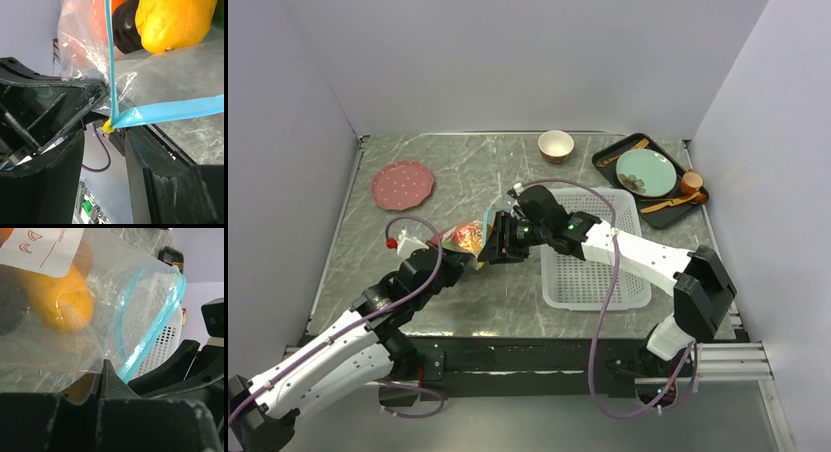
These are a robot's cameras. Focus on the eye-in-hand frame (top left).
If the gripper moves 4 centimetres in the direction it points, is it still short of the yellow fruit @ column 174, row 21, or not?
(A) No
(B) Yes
(B) Yes
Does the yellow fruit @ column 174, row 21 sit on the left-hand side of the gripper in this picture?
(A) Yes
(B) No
(B) No
